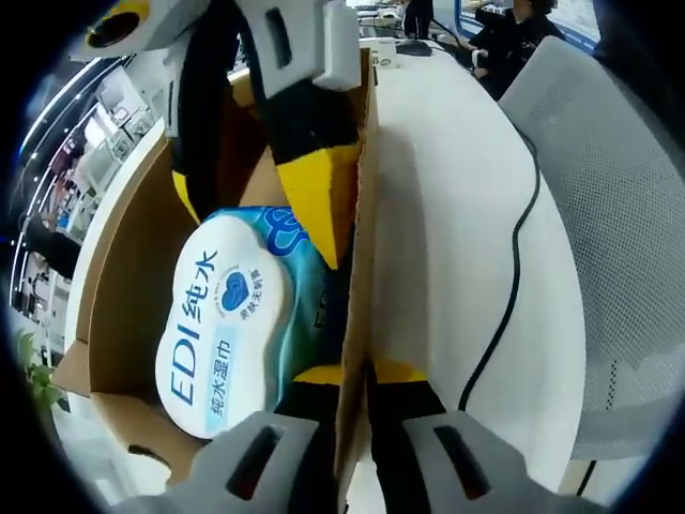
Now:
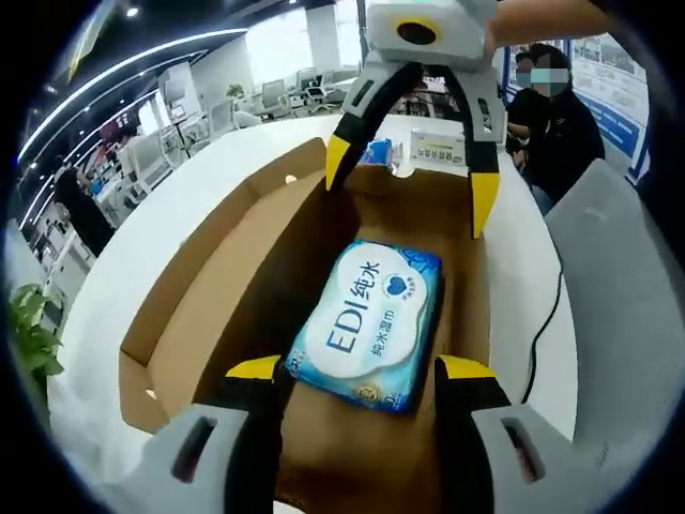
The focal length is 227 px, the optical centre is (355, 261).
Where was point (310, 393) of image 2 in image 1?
hidden
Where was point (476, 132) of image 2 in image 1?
moved
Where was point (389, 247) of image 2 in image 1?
moved
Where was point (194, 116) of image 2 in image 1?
[137, 112]
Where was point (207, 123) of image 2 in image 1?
[150, 114]
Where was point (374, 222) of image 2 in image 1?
hidden
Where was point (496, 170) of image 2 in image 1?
moved
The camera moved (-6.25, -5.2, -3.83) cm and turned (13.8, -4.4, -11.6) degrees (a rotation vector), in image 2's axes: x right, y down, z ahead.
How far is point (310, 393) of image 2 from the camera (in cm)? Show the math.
Match in image 1: hidden, so can't triangulate
Depth by eye ≈ 17.0 cm
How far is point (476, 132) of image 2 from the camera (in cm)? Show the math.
Match in image 1: it moved, so can't triangulate
Depth by eye ≈ 11.4 cm
